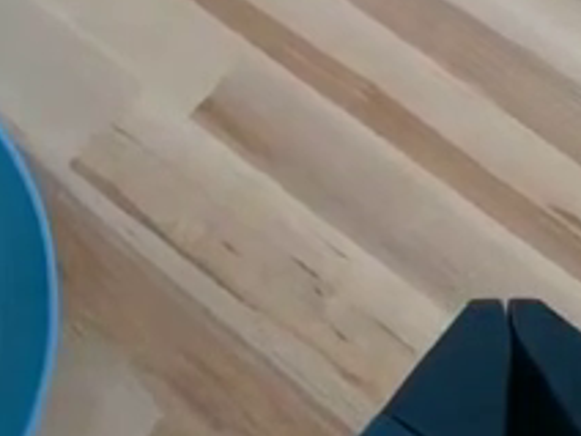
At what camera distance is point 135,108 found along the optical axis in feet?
1.276

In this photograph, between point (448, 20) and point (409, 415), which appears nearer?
point (409, 415)

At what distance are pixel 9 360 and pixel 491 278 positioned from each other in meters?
0.184

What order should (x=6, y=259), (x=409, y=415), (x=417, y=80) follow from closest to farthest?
(x=409, y=415), (x=6, y=259), (x=417, y=80)

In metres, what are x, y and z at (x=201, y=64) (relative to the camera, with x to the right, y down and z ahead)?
(-0.037, -0.067, 0.396)

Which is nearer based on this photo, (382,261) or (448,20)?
(382,261)

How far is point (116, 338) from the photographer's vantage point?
35.5cm

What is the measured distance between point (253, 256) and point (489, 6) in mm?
161

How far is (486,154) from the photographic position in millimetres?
379

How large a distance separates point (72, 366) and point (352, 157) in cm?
13.7

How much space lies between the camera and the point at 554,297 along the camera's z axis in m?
0.356

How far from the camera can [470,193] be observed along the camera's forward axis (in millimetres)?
373

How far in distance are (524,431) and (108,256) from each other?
0.294 metres

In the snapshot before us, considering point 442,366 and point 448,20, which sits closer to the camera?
point 442,366

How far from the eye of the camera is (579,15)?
403 mm

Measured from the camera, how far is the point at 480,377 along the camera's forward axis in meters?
0.081

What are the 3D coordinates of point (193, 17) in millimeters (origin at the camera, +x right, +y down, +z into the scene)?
(-42, -89, 404)

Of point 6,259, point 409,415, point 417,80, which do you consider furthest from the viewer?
point 417,80

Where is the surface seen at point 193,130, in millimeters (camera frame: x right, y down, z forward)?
(-39, -37, 385)

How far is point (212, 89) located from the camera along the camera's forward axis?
1.286ft

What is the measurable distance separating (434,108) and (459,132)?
0.016 metres

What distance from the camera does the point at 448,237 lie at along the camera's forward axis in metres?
0.366

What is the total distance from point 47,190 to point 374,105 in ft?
0.455
